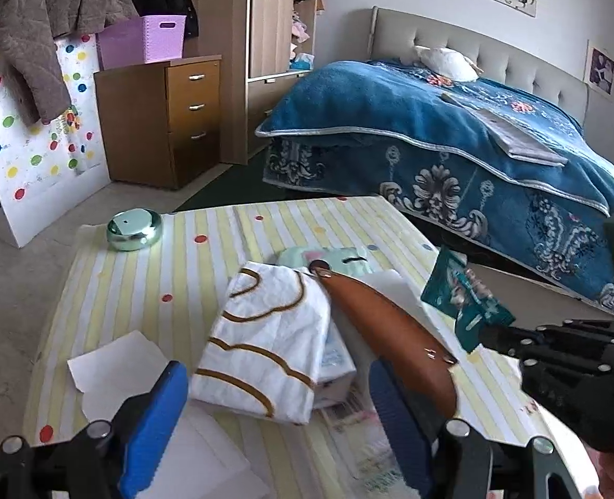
The camera's distance to pixel column 268, row 172 comes out to 25.3 inches.
From the viewpoint of this photo, pixel column 112, row 90 is 43.5 inches away.
For pixel column 444, row 116 versus pixel column 215, row 375, the deeper object is pixel column 444, row 116.
